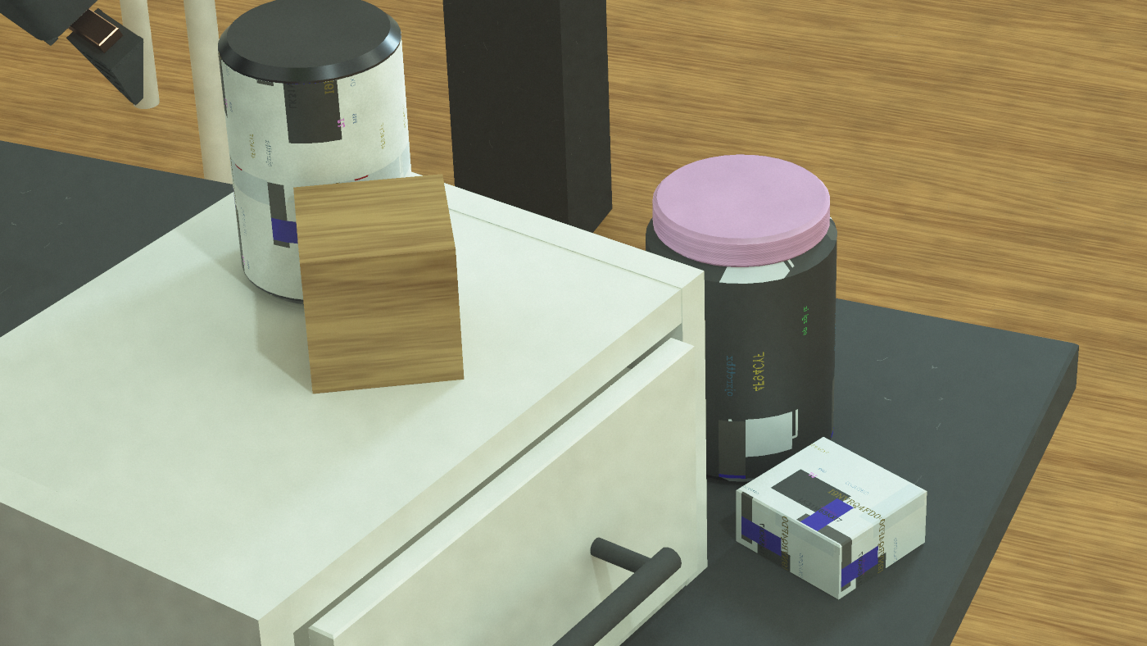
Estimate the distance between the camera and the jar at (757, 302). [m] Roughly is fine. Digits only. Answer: 1.3
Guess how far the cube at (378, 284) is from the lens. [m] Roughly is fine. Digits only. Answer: 1.1
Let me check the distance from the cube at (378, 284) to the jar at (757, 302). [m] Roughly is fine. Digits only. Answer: 0.2
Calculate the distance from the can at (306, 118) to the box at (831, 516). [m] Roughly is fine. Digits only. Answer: 0.3
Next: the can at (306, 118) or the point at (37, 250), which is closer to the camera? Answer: can at (306, 118)
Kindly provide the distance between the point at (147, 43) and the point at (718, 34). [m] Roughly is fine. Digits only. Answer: 0.6
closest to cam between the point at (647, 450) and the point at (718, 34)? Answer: point at (647, 450)
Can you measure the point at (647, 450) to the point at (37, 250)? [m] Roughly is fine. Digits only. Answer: 0.5
